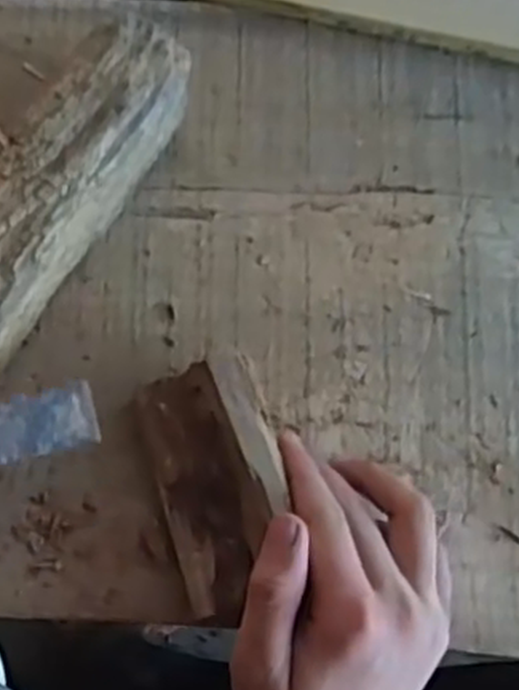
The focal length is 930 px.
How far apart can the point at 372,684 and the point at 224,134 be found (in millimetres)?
268

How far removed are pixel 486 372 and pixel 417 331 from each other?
0.122ft

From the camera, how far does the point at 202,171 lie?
1.530ft

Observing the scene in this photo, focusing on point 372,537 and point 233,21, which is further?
point 233,21

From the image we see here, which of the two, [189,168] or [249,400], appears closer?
[249,400]

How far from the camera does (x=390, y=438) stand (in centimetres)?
43.0

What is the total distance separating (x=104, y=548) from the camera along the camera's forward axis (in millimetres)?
392

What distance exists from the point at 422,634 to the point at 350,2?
0.315 meters

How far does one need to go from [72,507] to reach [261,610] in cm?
10.1

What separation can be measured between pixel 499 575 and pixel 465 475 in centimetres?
4.7

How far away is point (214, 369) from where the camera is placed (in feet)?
1.275

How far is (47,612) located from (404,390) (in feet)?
0.625

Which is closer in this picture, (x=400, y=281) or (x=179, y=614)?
(x=179, y=614)

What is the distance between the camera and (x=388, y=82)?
0.499 m

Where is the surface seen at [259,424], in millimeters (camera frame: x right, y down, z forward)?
(0, 33, 385)

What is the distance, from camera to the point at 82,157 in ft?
1.317

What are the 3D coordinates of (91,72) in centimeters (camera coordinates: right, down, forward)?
(-7.1, -11.1, 41.3)

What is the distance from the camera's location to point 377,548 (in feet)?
1.214

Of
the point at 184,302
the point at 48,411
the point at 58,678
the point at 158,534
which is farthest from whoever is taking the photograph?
the point at 58,678

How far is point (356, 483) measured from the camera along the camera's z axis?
398mm

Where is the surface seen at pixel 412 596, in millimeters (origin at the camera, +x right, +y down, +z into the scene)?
(61, 99, 362)

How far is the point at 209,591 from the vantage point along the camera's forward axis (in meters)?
0.380

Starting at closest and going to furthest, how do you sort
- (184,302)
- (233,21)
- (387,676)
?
(387,676) → (184,302) → (233,21)
